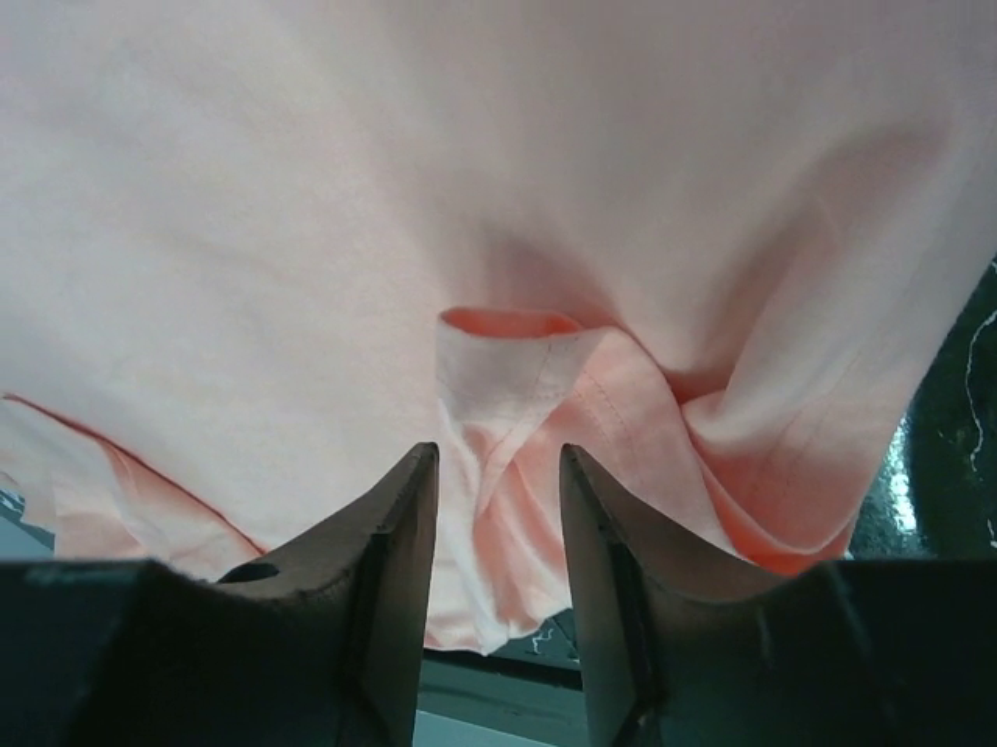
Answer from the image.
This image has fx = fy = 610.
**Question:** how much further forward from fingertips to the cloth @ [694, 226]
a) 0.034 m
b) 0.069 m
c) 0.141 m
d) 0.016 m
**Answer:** a

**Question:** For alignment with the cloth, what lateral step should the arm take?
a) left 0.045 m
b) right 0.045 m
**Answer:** b

